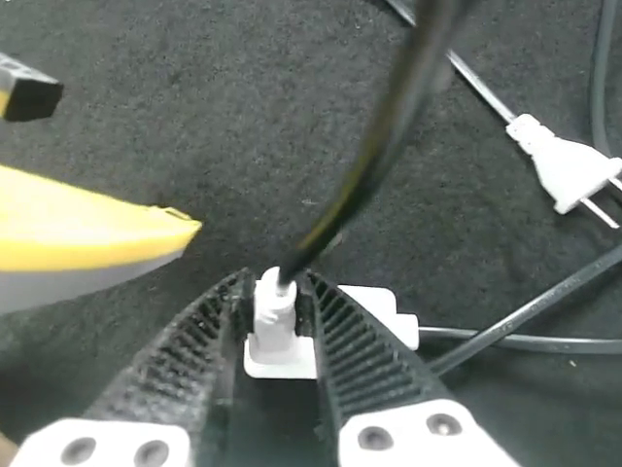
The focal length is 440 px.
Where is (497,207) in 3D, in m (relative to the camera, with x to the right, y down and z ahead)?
(0.070, -0.007, 0.162)

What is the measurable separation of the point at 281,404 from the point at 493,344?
0.07 metres

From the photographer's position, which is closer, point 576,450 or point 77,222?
point 77,222

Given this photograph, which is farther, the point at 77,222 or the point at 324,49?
the point at 324,49

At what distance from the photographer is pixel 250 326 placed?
0.400 ft

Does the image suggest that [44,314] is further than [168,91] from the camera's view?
No

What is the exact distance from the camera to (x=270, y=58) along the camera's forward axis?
19.2cm

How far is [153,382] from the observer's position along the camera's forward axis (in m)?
0.09

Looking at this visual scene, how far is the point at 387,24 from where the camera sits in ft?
0.62

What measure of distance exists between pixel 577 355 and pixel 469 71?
112 mm

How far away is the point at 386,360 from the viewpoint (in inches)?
3.68

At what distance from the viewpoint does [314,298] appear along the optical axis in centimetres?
11.7

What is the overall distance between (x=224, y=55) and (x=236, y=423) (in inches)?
5.87

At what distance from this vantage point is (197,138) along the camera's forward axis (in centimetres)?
18.4

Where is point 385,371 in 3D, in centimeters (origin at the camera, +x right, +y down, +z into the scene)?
(1.6, 2.9, 9.1)

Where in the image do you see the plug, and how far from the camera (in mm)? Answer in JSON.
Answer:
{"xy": [274, 309], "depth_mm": 119}

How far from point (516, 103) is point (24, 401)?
215 mm

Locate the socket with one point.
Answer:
(384,311)

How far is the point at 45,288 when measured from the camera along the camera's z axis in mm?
84
